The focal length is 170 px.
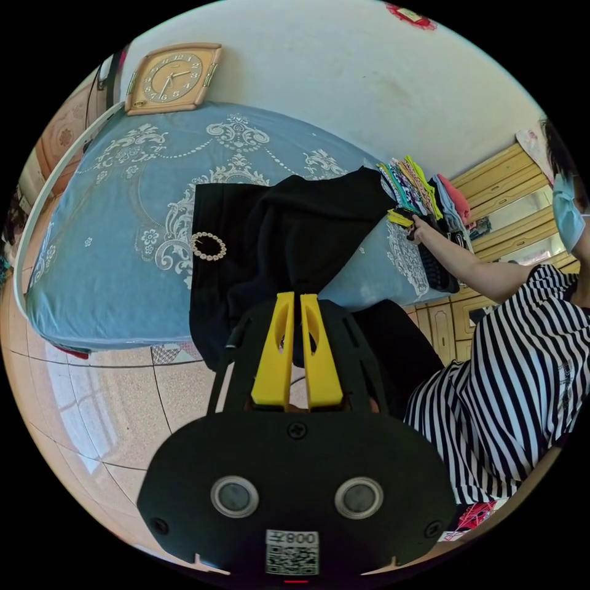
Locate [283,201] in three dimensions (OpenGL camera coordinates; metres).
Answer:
(-0.041, 0.280, -0.448)

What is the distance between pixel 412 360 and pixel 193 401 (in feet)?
3.527

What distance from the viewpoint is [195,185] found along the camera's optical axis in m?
0.379

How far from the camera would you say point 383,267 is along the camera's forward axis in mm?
645

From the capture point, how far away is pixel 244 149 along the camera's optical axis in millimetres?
480

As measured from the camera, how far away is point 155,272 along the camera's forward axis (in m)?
0.307

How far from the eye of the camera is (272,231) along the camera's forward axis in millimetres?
438

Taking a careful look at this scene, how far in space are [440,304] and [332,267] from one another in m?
1.906

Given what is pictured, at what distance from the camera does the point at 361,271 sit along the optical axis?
57.7 cm

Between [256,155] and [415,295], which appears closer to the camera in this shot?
[256,155]

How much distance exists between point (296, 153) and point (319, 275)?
1.910 feet

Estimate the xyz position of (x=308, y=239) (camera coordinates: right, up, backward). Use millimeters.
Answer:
(30, 178, -494)

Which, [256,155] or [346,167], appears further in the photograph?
[346,167]

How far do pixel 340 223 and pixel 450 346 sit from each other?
1.987m

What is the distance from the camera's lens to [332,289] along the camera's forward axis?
503 mm

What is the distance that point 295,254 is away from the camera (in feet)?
1.507

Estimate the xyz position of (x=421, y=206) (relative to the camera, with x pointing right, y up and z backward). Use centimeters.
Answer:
(76.3, 57.3, -80.7)

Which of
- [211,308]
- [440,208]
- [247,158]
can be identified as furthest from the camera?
[440,208]

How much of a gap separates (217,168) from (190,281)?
38.0 centimetres

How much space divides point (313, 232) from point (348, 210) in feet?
0.791

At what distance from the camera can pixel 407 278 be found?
734mm

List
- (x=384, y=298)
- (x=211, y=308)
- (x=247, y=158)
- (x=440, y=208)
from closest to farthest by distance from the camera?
(x=211, y=308) → (x=247, y=158) → (x=384, y=298) → (x=440, y=208)

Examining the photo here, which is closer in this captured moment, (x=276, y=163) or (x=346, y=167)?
(x=276, y=163)
